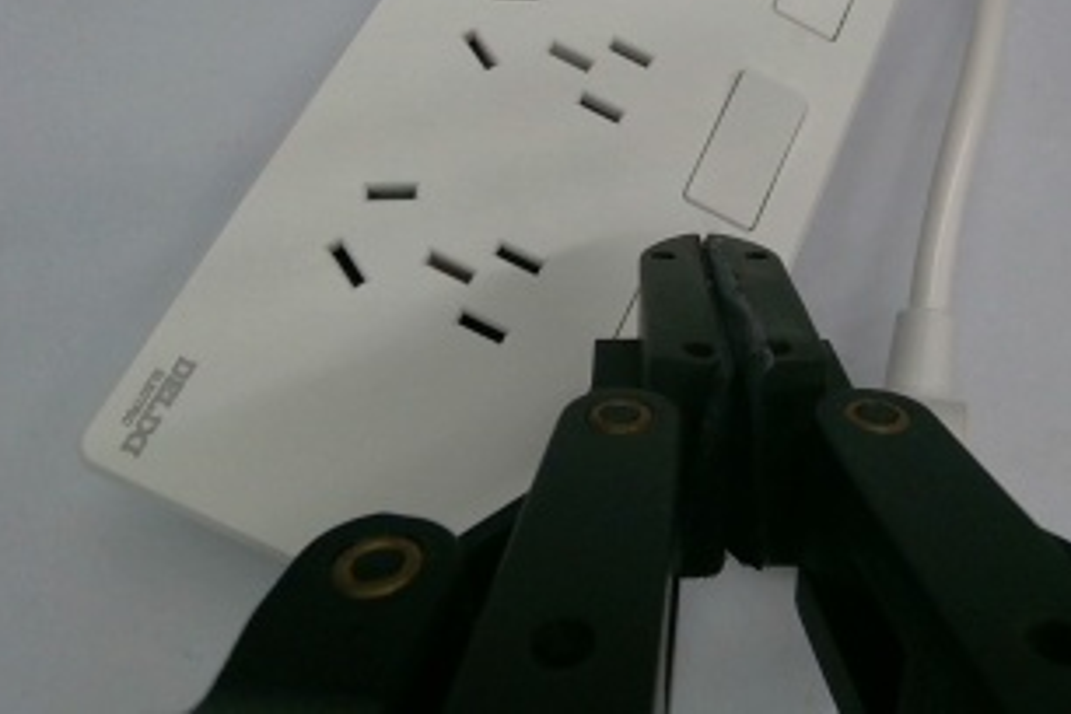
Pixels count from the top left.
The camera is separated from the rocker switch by 14 cm.
